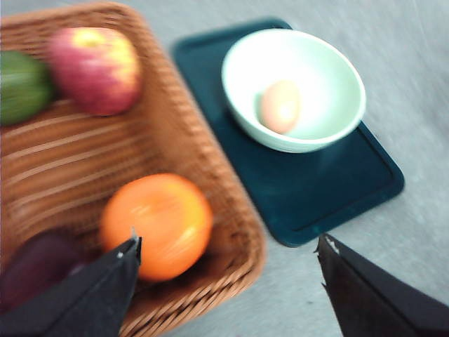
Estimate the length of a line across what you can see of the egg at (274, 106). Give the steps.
True size ≈ 4.5 cm
Edges: (259, 106), (300, 106)
Size in pixels = 300 - 259 = 41 px
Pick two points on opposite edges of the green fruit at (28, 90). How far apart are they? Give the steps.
True size ≈ 5.4 cm
Edges: (28, 55), (28, 118)
Size in pixels = 118 - 55 = 63 px
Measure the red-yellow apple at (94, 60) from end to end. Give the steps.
True size ≈ 7.4 cm
Edges: (94, 27), (94, 114)
Size in pixels = 114 - 27 = 87 px
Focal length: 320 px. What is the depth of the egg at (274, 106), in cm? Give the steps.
Distance from the camera = focal length * true size / size in pixels = 320 * 4.5 / 41 = 35.1 cm
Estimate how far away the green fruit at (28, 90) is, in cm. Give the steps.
Distance from the camera = focal length * true size / size in pixels = 320 * 5.4 / 63 = 27.4 cm
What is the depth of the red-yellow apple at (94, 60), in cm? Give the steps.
Distance from the camera = focal length * true size / size in pixels = 320 * 7.4 / 87 = 27.2 cm
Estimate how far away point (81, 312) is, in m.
0.083
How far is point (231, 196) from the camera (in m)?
0.242
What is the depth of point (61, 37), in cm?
26.5
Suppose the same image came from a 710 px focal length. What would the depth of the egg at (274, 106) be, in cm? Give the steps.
Distance from the camera = focal length * true size / size in pixels = 710 * 4.5 / 41 = 77.9 cm
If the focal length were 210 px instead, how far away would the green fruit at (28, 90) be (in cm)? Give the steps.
Distance from the camera = focal length * true size / size in pixels = 210 * 5.4 / 63 = 18.0 cm
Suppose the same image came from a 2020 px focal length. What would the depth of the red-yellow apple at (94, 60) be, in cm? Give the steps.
Distance from the camera = focal length * true size / size in pixels = 2020 * 7.4 / 87 = 171.8 cm
